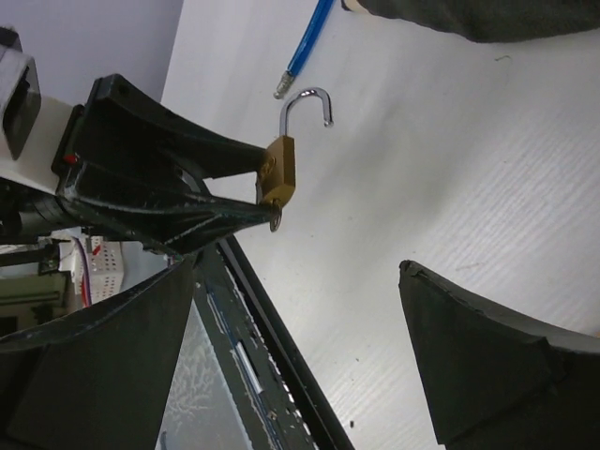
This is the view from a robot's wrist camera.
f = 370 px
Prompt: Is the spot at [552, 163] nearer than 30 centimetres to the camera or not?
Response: Yes

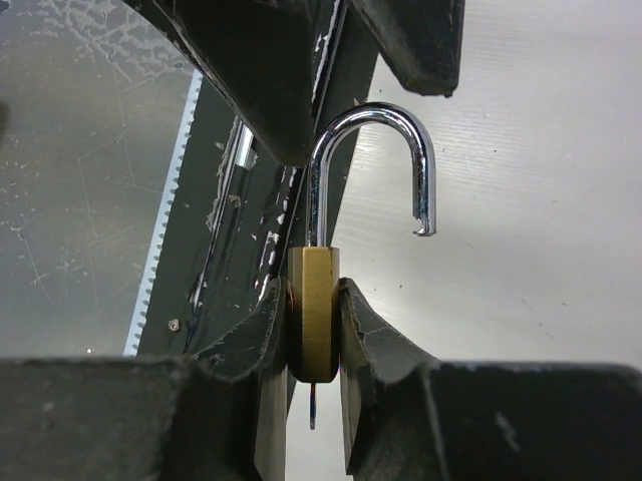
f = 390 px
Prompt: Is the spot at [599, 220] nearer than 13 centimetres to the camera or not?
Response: No

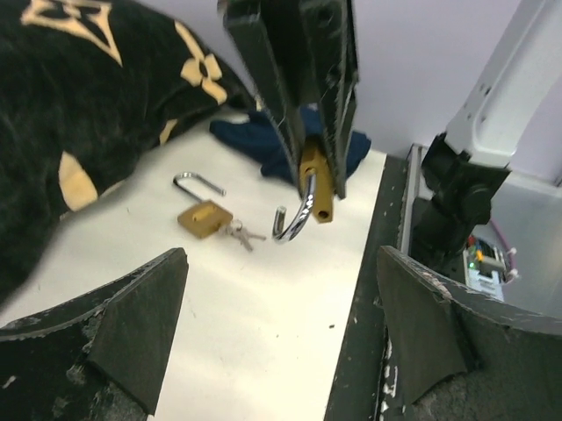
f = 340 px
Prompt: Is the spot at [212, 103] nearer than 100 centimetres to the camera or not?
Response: Yes

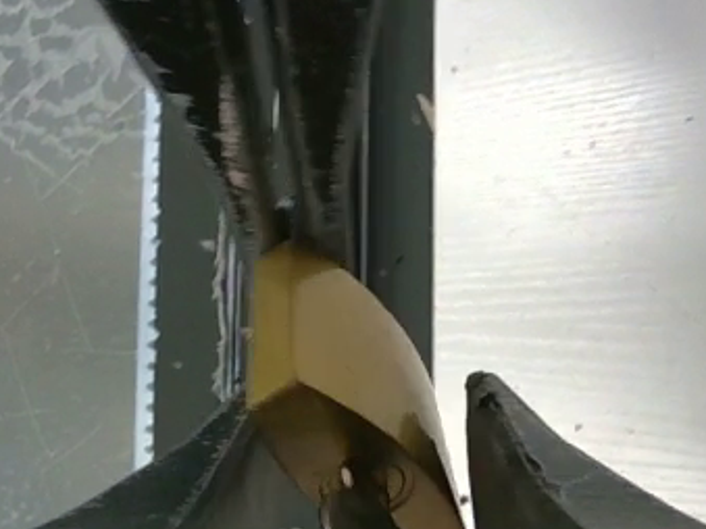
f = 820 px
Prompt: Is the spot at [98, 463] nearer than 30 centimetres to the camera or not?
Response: No

